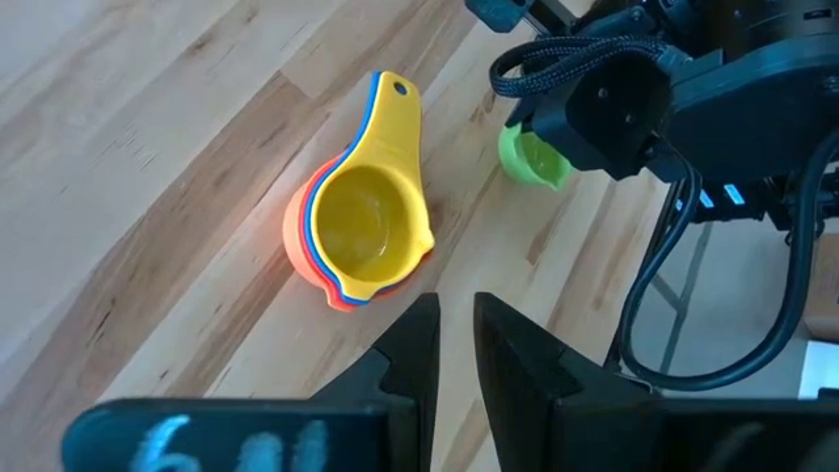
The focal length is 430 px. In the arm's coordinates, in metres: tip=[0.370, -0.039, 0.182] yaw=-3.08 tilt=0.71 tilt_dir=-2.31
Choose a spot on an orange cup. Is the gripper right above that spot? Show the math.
Orange cup: at (299, 243)
Spot straight below the gripper: (281, 300)
Gap right in the picture ≈ -0.004 m
Gap up in the picture ≈ 0.032 m
Picture right, in the arm's axes = (cos(yaw), sin(yaw)) = (cos(-3.08), sin(-3.08)) = (-0.998, -0.062)
Picture up, in the arm's axes = (-sin(yaw), cos(yaw)) = (0.062, -0.998)
Move = gap right × picture right + gap up × picture up = -0.004 × (-0.998, -0.062) + 0.032 × (0.062, -0.998) = (0.006, -0.032) m
Goal = tip + move = (0.370, -0.039) + (0.006, -0.032) = (0.376, -0.071) m
Length of the move = √(0.006² + (-0.032)²) = 0.033 m
Lined up (within 0.02 m)? 0.033 ≥ 0.02, so no
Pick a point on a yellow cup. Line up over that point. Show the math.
Yellow cup: at (371, 224)
Spot straight below the gripper: (281, 300)
Gap right in the picture ≈ 0.049 m
Gap up in the picture ≈ 0.050 m
Picture right, in the arm's axes = (cos(yaw), sin(yaw)) = (cos(-3.08), sin(-3.08)) = (-0.998, -0.062)
Picture up, in the arm's axes = (-sin(yaw), cos(yaw)) = (0.062, -0.998)
Move = gap right × picture right + gap up × picture up = 0.049 × (-0.998, -0.062) + 0.050 × (0.062, -0.998) = (-0.046, -0.053) m
Goal = tip + move = (0.370, -0.039) + (-0.046, -0.053) = (0.324, -0.092) m
Length of the move = √((-0.046)² + (-0.053)²) = 0.070 m
Lined up already (within 0.02 m)? 0.070 ≥ 0.02, so no
